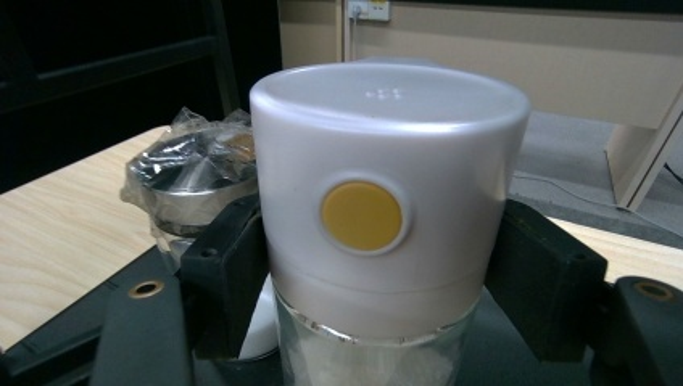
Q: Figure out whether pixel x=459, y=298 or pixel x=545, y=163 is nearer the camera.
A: pixel x=459, y=298
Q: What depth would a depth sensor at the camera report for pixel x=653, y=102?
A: 44.9in
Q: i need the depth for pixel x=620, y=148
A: 59.6in
